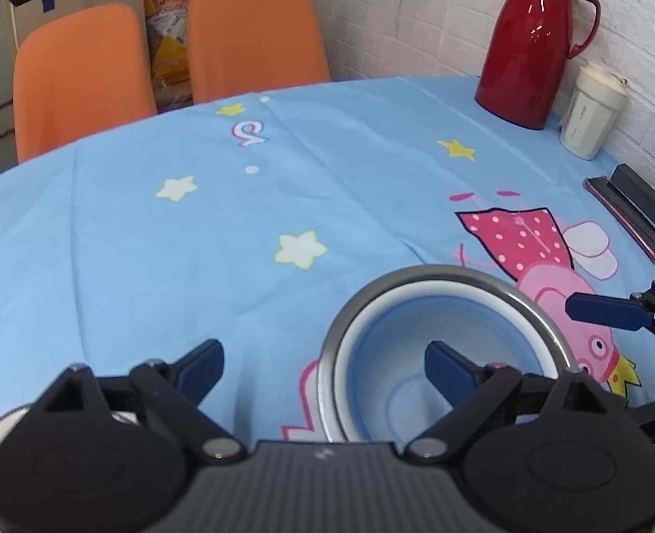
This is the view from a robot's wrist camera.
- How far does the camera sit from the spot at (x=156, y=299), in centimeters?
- approx. 21.2 cm
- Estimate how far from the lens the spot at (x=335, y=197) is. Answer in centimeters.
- approx. 29.4 cm
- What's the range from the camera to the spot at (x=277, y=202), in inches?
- approx. 11.2 in
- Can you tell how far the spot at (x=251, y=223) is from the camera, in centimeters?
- approx. 26.6 cm
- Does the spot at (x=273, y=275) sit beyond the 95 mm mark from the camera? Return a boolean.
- true
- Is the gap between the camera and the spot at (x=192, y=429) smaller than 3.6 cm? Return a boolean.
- false
